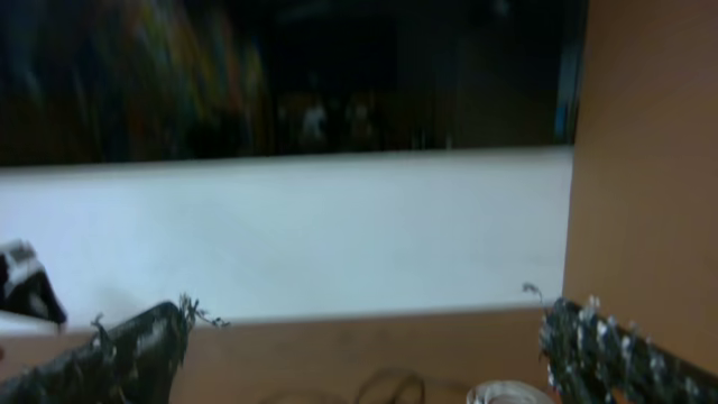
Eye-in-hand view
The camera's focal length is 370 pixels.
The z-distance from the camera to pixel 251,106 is 779 millimetres.
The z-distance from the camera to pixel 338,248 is 849 millimetres.
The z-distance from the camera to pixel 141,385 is 79 millimetres.
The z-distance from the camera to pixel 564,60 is 774 millimetres.
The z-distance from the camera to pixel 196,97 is 767 millimetres.
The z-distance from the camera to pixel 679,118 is 583 millimetres.
